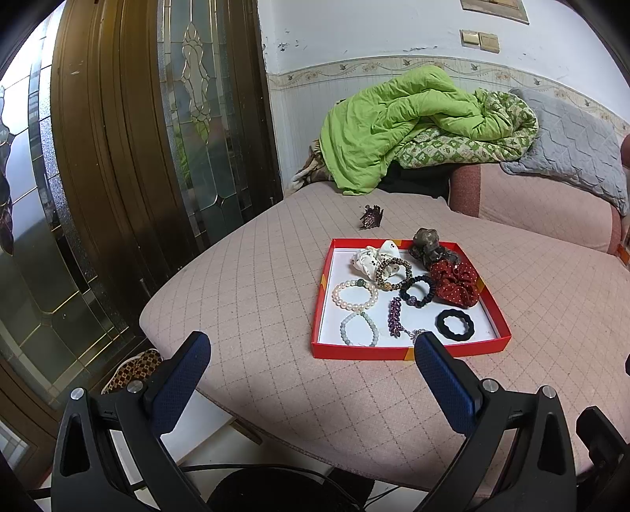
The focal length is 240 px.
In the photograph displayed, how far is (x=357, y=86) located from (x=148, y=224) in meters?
1.036

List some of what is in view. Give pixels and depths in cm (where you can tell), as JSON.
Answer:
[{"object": "green blanket", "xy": [394, 126], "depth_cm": 70.6}, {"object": "black ring", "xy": [455, 324]}, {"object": "red tray", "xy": [410, 353]}, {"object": "pale green bead bracelet", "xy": [359, 329]}, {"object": "dark hair tie", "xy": [417, 292]}, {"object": "purple clip", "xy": [395, 317], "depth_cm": 31.3}]

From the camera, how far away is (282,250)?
52.0cm

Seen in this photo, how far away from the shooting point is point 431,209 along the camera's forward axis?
0.661 metres

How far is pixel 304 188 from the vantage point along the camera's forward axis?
0.888m

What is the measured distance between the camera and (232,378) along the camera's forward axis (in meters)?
0.279

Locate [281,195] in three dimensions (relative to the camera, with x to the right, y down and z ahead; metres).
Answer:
(-0.176, -0.373, 1.294)

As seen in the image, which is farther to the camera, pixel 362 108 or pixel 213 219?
pixel 213 219

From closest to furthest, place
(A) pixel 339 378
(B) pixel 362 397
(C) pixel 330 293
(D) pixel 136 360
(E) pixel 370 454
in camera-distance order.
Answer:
(E) pixel 370 454, (B) pixel 362 397, (A) pixel 339 378, (C) pixel 330 293, (D) pixel 136 360

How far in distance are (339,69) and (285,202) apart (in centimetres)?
73.1

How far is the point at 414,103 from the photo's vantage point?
2.078ft

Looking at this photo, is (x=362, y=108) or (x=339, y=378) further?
(x=362, y=108)

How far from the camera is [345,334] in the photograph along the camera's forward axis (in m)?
0.303

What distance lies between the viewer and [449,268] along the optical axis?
358 mm

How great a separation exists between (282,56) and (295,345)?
1.357m

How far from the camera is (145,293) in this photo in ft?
2.354

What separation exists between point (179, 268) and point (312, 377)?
787 millimetres

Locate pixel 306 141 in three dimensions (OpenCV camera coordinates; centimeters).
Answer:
(-3.5, -64.0, 115.5)
